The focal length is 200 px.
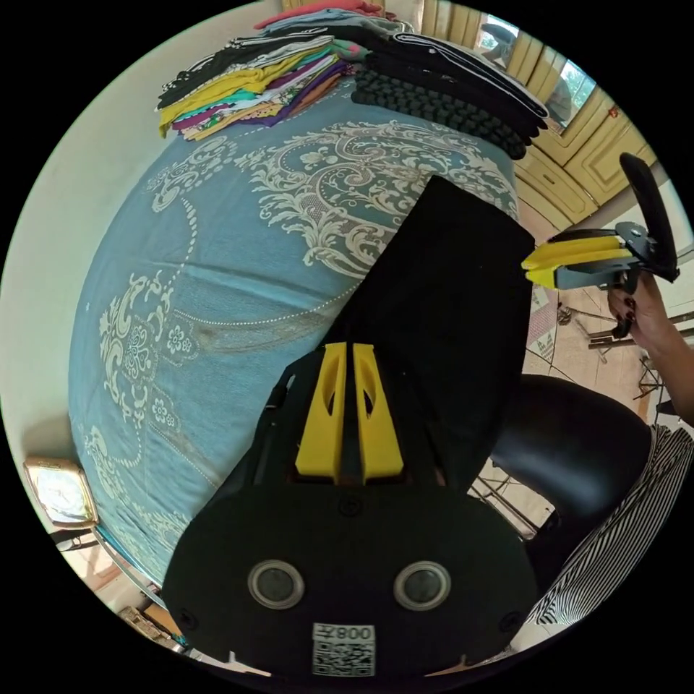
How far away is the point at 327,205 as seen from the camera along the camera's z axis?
0.944 feet

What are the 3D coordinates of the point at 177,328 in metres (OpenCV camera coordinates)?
(-0.314, -0.046, 0.291)

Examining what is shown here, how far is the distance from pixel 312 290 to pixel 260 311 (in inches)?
3.32

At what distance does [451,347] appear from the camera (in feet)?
0.891

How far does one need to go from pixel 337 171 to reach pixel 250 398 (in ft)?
1.401

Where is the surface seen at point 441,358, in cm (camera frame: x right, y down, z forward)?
(13.0, 0.7, 27.2)

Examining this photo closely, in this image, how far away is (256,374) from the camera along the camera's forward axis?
0.279 meters

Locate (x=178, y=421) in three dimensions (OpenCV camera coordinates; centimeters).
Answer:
(-31.3, 12.4, 28.3)

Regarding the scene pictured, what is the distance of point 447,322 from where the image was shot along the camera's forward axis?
27.4cm

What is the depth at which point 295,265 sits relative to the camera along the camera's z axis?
0.933 feet

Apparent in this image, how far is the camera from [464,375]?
26.8 centimetres

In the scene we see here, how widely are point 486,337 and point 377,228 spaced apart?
0.774 feet

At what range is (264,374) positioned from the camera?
278 mm

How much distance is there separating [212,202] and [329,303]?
0.368m

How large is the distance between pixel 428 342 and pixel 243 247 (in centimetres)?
33.3

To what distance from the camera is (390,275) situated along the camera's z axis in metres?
0.269

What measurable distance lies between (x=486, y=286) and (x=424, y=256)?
10.6cm

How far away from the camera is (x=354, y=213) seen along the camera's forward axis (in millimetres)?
285
